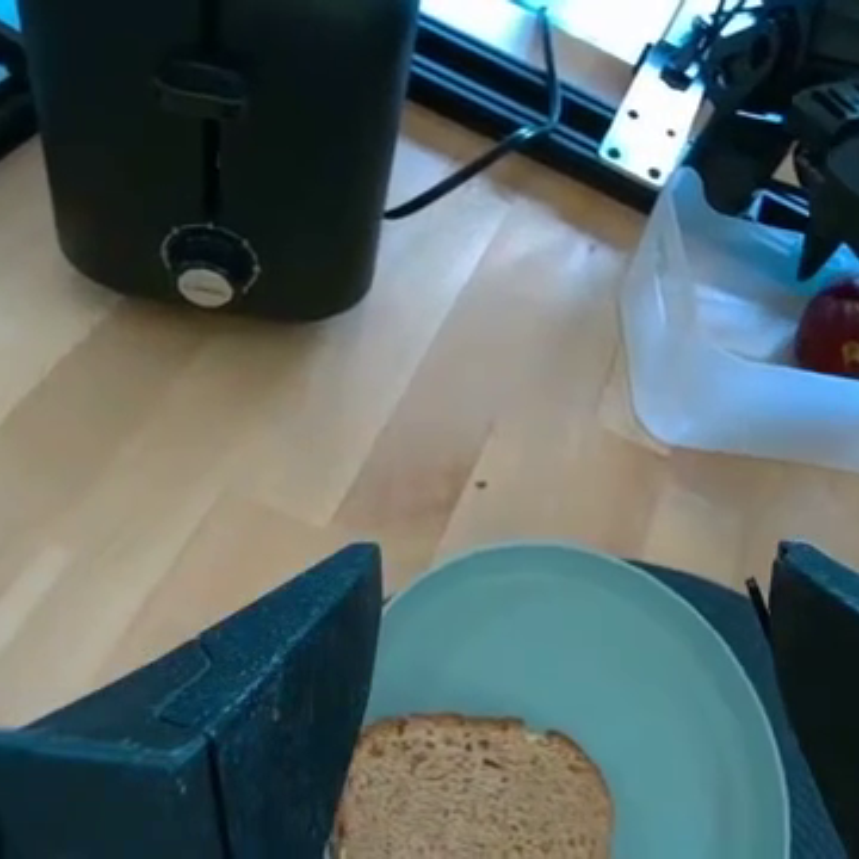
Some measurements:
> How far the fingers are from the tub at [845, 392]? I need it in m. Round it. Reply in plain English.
It measures 0.31 meters.
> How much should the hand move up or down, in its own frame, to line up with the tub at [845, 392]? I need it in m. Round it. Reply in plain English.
Go 0.05 meters down.
